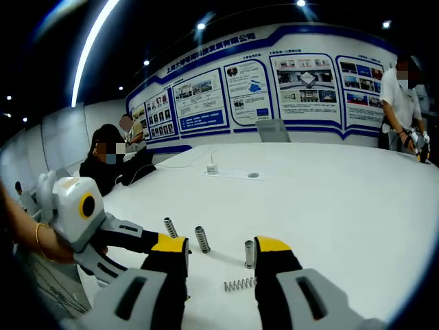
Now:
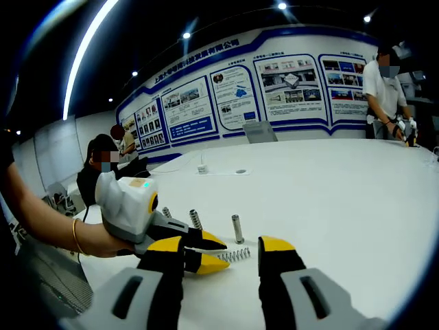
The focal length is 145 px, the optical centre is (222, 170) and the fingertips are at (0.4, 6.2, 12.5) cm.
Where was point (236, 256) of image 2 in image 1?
[244, 283]
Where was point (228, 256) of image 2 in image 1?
[235, 283]
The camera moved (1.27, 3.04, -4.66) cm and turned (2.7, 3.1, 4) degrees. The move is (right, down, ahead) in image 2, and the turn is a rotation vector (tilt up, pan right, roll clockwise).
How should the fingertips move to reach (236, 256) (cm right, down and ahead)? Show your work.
Same point in image 1: (244, 283)
Lens distortion: too large to triangulate
Depth by eye ≈ 19.9 cm
Right of the camera ≈ 2.2 cm
Down from the camera ≈ 13.6 cm
Offset = (right, down, depth) - fingertips = (2.2, 13.6, 19.9) - (0.4, 6.2, 12.5) = (1.8, 7.4, 7.4) cm
Between the fingers? no
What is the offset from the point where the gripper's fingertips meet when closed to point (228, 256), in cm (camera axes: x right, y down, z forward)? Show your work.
Same point in image 1: (235, 283)
Lens distortion: too large to triangulate
Depth by eye ≈ 19.7 cm
Right of the camera ≈ 0.9 cm
Down from the camera ≈ 13.5 cm
Offset = (right, down, depth) - fingertips = (0.9, 13.5, 19.7) - (0.4, 6.2, 12.5) = (0.5, 7.3, 7.2) cm
Between the fingers? no
